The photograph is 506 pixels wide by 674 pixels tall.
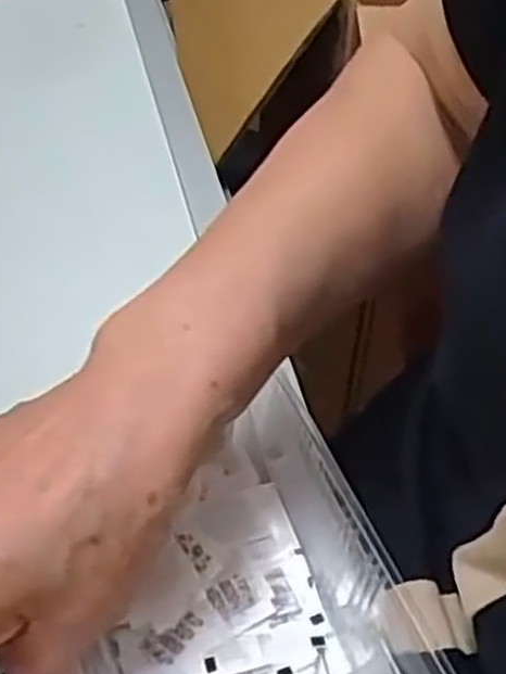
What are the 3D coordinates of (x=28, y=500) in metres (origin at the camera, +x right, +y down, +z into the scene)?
(-0.068, 0.050, 0.268)

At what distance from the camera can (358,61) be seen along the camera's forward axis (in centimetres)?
38.5

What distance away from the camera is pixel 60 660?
11.63 inches

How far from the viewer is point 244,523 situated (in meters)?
0.37

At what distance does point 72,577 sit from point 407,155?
20.5 cm

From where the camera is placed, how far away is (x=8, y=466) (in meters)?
0.28

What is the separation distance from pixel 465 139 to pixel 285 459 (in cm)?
16.7

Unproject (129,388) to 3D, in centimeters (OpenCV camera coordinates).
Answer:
(-4.0, 1.7, 28.5)

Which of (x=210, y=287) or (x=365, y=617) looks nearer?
(x=210, y=287)

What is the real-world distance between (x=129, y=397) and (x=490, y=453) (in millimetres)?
122

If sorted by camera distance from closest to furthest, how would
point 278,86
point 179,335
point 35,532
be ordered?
point 35,532, point 179,335, point 278,86

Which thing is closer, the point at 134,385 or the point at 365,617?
the point at 134,385

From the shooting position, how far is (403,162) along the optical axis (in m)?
0.35

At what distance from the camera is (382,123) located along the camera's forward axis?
0.35m

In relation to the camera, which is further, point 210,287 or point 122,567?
point 210,287

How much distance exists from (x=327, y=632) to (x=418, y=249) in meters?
0.16

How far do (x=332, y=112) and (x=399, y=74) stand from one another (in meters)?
0.03

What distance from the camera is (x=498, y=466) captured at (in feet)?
0.95

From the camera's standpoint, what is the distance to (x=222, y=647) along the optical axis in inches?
13.16

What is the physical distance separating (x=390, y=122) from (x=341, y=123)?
23 millimetres

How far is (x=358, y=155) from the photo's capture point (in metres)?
0.34

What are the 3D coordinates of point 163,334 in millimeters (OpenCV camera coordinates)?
(-30, -1, 295)

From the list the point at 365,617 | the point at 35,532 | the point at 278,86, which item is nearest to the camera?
the point at 35,532
